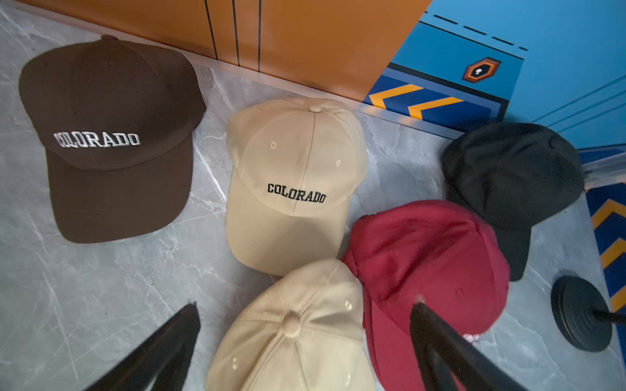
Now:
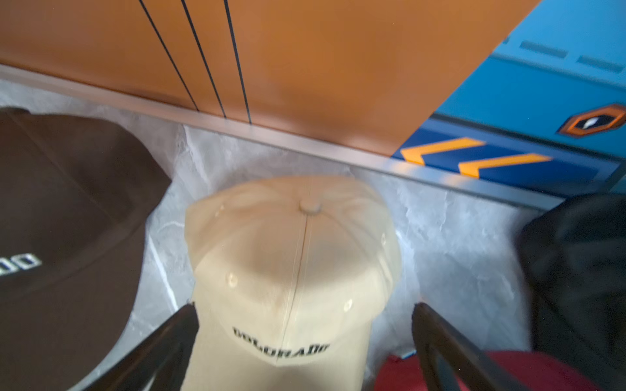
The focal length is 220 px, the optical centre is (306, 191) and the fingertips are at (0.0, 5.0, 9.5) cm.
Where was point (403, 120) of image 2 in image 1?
[370, 68]
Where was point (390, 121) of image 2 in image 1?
[361, 69]
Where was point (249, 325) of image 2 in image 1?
[281, 175]
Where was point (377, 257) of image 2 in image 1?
[355, 140]
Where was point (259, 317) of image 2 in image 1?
[288, 168]
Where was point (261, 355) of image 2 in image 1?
[284, 208]
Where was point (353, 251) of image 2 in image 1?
[342, 133]
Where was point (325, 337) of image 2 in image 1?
[325, 187]
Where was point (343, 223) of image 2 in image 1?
[335, 118]
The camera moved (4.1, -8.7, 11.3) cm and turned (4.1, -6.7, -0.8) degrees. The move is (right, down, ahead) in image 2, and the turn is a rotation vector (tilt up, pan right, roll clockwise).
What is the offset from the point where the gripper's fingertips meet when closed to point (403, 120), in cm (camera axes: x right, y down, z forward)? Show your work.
Match in image 1: (370, 68)
Lens distortion: small, but non-square pixels can throw off triangulation
Depth: about 24.6 cm
Right of the camera: about 10.8 cm
Down from the camera: about -7.5 cm
From the fingertips = (right, down, depth) - fingertips = (10.8, -7.5, 24.6) - (0.0, 5.0, 9.5) = (10.8, -12.5, 15.1) cm
Between the fingers? no
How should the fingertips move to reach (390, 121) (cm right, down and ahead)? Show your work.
Match in image 1: (361, 69)
Lens distortion: small, but non-square pixels can throw off triangulation
Depth: about 25.2 cm
Right of the camera: about 9.6 cm
Down from the camera: about -7.5 cm
From the fingertips = (right, down, depth) - fingertips = (9.6, -7.5, 25.2) - (0.0, 5.0, 9.5) = (9.6, -12.5, 15.7) cm
Between the fingers? no
